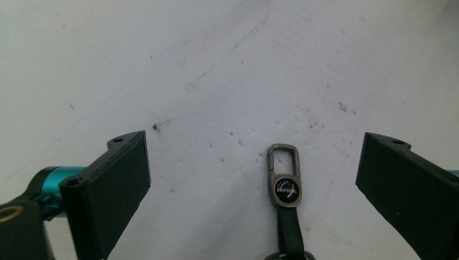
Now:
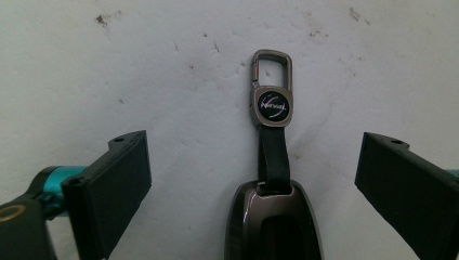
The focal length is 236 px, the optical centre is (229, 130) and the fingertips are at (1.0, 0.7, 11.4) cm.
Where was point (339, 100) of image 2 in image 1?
[337, 178]
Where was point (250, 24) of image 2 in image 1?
[264, 122]
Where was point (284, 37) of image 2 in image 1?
[290, 130]
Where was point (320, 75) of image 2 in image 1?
[321, 159]
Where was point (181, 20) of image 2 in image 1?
[213, 122]
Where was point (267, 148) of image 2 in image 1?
[284, 224]
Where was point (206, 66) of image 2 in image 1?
[233, 158]
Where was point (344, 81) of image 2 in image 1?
[340, 163]
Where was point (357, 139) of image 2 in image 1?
[355, 210]
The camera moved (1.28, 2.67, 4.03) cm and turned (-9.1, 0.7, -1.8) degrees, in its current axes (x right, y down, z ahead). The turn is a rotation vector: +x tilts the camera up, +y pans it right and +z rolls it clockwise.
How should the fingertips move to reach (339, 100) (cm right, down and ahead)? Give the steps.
Match in image 1: (337, 178)
Lens distortion: small
Without the rotation = (337, 178) rotated by (9.1, -0.7, 1.8) degrees = (330, 143)
Parallax in y = 143 - 100 = 43 px
Pixels from centre = 143 - 130 = 13 px
Depth = (focal length × move down - pixels from centre × move ahead) / parallax = (236 × 2.67 - 13 × 4.03) / 43 = (630.12 - 52.39) / 43 = 577.73 / 43 = 13.4 cm
Right of the camera = (x - centre x) × depth / focal length = (339 - 229) × 13.4 / 236 = 6.2 cm
Down from the camera = (y - centre y) × depth / focal length = (100 - 130) × 13.4 / 236 = -1.7 cm
From the fingertips = (right, down, depth) - fingertips = (6.2, -1.7, 13.4) - (1.0, 0.7, 11.4) = (5.2, -2.4, 2.0) cm
Between the fingers? no
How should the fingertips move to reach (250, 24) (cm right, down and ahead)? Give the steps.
Match in image 1: (264, 122)
Lens distortion: small
Without the rotation = (264, 122) rotated by (9.1, -0.7, 1.8) degrees = (262, 85)
Parallax in y = 85 - 24 = 61 px
Pixels from centre = 85 - 130 = -45 px
Depth = (focal length × move down - pixels from centre × move ahead) / parallax = (236 × 2.67 - (-45) × 4.03) / 61 = (630.12 - (-181.35)) / 61 = 811.47 / 61 = 13.3 cm
Right of the camera = (x - centre x) × depth / focal length = (250 - 229) × 13.3 / 236 = 1.2 cm
Down from the camera = (y - centre y) × depth / focal length = (24 - 130) × 13.3 / 236 = -6.0 cm
From the fingertips = (right, down, depth) - fingertips = (1.2, -6.0, 13.3) - (1.0, 0.7, 11.4) = (0.2, -6.7, 1.9) cm
Between the fingers? no
